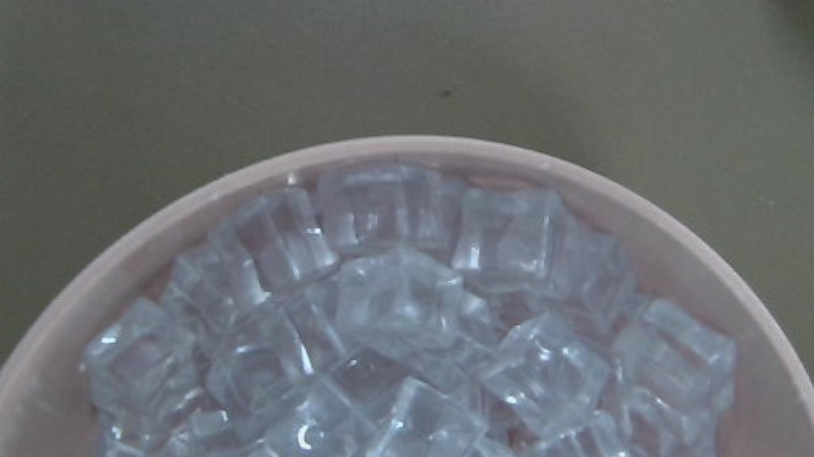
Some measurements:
Prompt: Say the ice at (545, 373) is blown rightward. Does it drift toward the middle or the edge of the image?
Response: the edge

Prompt: If the ice were pushed to the left in the image, would it end up nearer the photo's centre?
Response: yes

